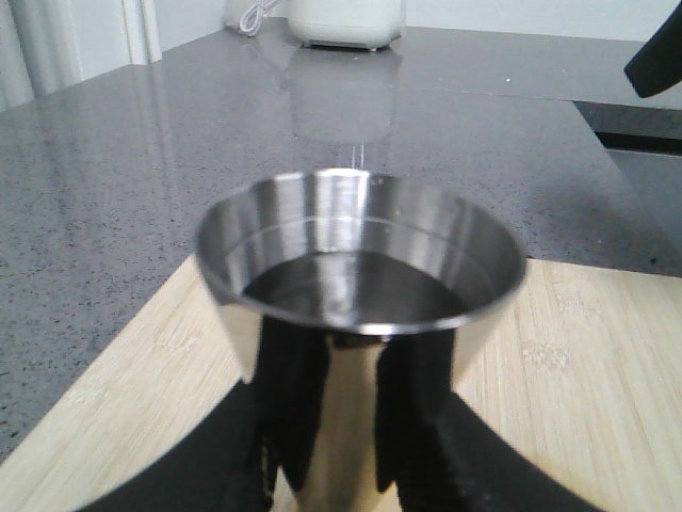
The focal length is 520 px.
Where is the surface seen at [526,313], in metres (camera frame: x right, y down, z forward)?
(0.091, 0.038, 0.259)

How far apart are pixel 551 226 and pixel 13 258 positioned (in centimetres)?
35.4

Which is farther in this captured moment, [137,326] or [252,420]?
[137,326]

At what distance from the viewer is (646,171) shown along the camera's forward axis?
0.721m

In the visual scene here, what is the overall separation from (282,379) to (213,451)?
0.043 ft

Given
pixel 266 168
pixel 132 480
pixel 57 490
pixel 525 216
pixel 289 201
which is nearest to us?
pixel 132 480

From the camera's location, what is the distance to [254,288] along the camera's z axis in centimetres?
9.5

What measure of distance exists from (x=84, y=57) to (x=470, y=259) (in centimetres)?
73.2

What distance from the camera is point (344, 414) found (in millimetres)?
69

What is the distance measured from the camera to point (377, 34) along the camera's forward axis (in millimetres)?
911

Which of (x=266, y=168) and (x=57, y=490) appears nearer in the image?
(x=57, y=490)

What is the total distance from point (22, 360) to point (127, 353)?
0.060 m

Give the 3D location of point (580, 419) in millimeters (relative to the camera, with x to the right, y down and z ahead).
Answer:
(91, 70, 201)

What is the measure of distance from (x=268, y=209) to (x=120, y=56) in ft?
2.525

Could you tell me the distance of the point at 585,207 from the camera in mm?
412

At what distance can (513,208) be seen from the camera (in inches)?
15.91

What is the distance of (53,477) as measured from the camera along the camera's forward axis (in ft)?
0.564

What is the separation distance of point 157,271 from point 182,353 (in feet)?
0.326

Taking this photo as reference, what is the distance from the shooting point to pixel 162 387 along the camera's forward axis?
0.682 ft

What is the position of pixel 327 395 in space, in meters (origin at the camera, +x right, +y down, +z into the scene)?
(-0.002, 0.020, 0.066)

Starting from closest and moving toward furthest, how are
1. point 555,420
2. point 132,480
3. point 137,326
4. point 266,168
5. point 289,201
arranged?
point 132,480 < point 289,201 < point 555,420 < point 137,326 < point 266,168

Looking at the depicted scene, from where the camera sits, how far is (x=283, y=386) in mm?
69

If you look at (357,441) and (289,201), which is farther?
(289,201)
